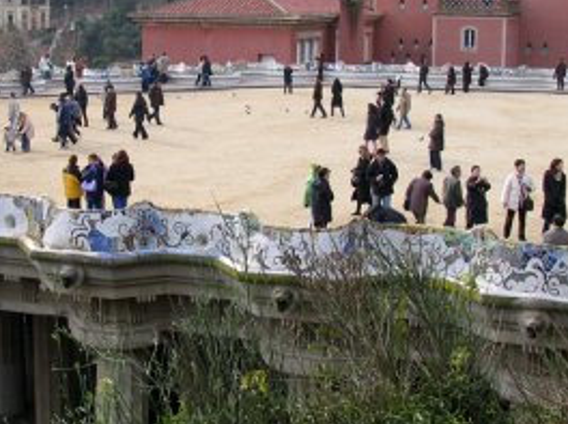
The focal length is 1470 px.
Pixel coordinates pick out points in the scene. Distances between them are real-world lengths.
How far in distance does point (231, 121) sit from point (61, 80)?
1231cm

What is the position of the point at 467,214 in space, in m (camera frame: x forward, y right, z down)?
(23.69, 2.93, 0.03)

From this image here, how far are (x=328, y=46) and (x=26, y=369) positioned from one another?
32.1 metres

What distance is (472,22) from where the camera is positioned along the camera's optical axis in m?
61.8

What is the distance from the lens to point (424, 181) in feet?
78.9

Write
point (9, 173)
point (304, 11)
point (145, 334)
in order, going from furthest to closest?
point (304, 11)
point (9, 173)
point (145, 334)

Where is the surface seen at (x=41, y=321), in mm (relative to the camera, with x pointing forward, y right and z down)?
(25330, -4201, 1906)

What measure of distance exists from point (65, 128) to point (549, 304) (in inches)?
735

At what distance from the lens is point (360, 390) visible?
12082 millimetres

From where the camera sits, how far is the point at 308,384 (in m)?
13.0

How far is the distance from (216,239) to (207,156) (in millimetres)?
12329

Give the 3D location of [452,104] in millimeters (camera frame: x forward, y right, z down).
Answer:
(45695, 5188, -3312)

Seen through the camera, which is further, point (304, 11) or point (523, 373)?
point (304, 11)

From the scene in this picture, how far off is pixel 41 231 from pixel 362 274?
9848 mm

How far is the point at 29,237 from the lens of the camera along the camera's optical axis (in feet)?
73.7

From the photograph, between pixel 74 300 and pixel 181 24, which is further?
pixel 181 24

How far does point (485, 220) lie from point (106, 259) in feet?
20.5

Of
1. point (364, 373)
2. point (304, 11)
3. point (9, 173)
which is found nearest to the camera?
point (364, 373)

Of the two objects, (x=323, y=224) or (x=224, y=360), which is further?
(x=323, y=224)

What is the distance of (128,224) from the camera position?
70.1 feet

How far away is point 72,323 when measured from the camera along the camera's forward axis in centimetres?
2220

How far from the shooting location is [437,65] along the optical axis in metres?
60.9

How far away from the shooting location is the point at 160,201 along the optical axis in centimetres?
2696
